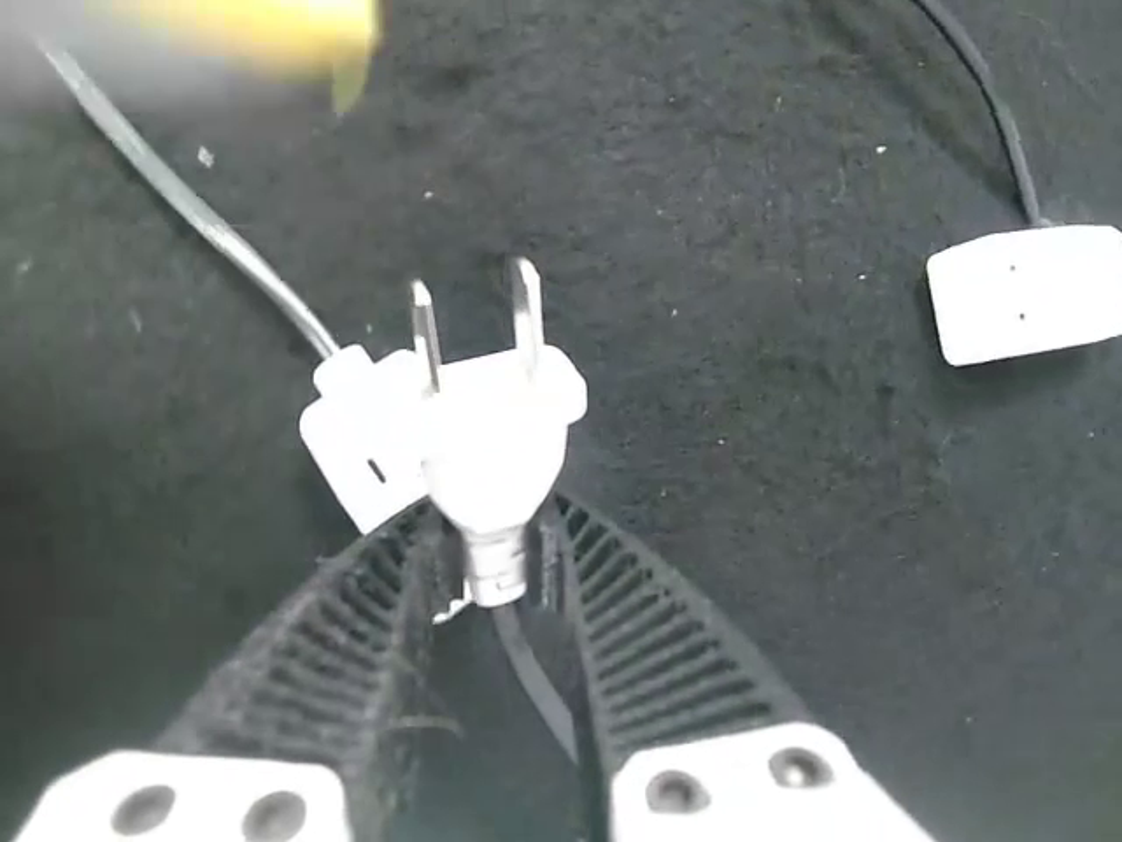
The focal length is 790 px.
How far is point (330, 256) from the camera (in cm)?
17.8
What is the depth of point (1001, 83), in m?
0.220
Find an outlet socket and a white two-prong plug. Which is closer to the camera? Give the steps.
Outlet socket: pixel (1026, 288), depth ~ 19.3 cm
White two-prong plug: pixel (505, 418), depth ~ 11.3 cm
Depths: 11.3 < 19.3
Closer: white two-prong plug
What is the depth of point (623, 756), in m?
0.079
